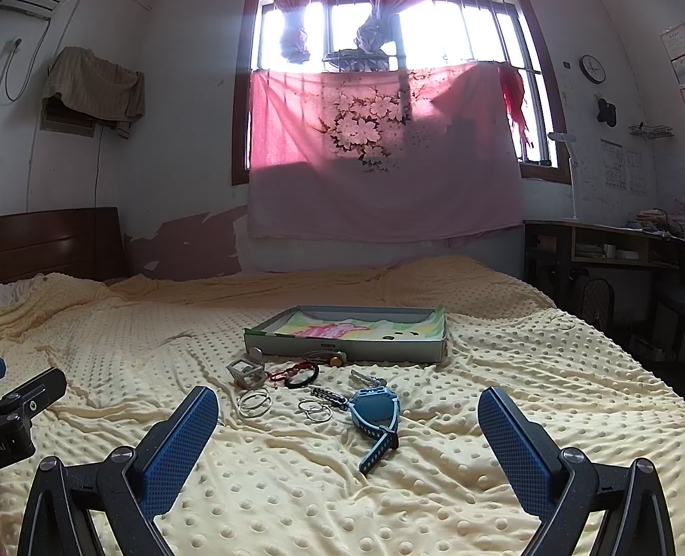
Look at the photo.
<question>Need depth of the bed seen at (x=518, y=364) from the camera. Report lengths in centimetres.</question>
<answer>It's roughly 38.9 centimetres from the lens.</answer>
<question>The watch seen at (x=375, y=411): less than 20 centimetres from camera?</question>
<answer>no</answer>
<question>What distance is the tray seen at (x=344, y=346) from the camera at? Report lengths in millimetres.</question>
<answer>The camera is 471 millimetres from the tray seen at (x=344, y=346).</answer>
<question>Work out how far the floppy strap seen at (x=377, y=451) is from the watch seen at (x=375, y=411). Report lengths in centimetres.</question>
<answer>That's roughly 6.6 centimetres.</answer>
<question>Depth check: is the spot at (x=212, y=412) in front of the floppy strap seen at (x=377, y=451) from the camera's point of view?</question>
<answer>yes</answer>
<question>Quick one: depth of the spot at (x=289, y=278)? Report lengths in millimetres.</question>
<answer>The depth is 1394 millimetres.</answer>
